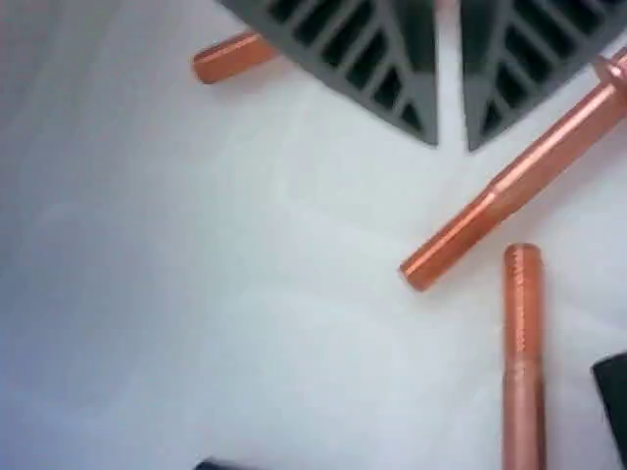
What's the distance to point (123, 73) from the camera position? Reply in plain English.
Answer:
Depth: 203 mm.
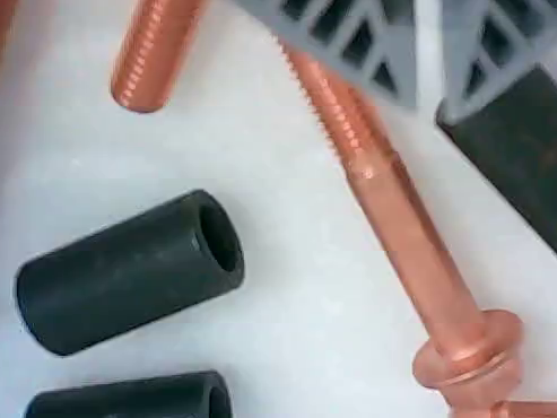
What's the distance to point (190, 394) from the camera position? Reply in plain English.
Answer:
Depth: 138 mm.
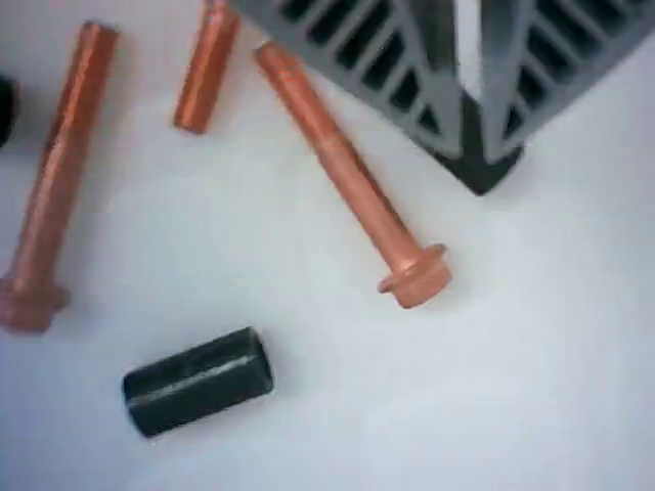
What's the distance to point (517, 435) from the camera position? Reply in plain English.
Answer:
Depth: 231 mm.
